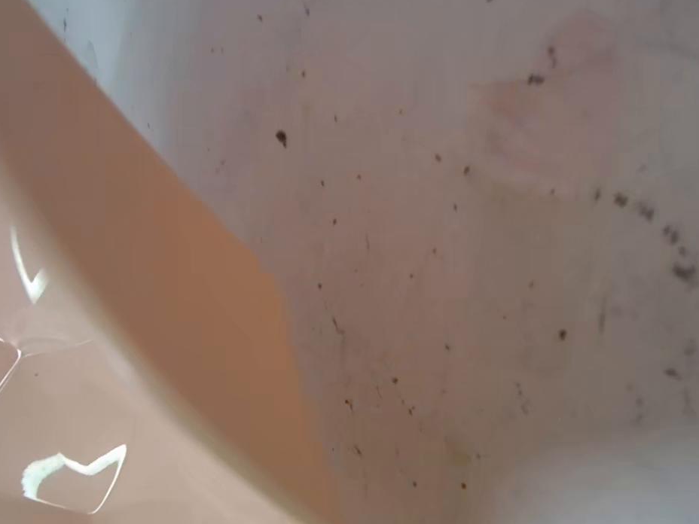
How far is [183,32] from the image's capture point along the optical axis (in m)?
0.235

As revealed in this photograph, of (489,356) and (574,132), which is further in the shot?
(489,356)

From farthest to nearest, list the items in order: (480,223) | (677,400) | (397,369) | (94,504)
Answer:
(94,504)
(397,369)
(480,223)
(677,400)

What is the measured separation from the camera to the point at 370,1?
150 mm

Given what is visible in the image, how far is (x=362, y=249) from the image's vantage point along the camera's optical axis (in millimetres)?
163

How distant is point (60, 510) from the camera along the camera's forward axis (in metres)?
0.198

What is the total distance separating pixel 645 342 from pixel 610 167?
0.034 meters

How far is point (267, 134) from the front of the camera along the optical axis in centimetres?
19.6

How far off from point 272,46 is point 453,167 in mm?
88

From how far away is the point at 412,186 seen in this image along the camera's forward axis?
0.145 metres

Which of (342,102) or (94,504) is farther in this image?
(94,504)

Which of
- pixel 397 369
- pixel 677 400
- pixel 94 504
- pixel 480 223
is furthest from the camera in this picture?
pixel 94 504

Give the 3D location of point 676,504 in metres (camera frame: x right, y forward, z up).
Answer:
(0.069, 0.096, -0.047)

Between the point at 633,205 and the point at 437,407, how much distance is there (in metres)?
0.074

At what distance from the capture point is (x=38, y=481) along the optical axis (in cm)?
19.6

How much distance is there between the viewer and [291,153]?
0.609 feet

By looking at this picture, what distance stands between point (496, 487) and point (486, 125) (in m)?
0.089

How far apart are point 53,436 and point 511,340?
172mm

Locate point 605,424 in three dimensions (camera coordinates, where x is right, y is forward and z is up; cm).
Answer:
(5.8, 10.7, -3.5)

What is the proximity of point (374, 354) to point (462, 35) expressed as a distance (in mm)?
89

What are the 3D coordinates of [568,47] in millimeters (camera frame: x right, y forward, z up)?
(45, 109, 41)

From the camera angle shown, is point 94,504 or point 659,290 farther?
point 94,504

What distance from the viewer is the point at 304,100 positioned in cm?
17.7
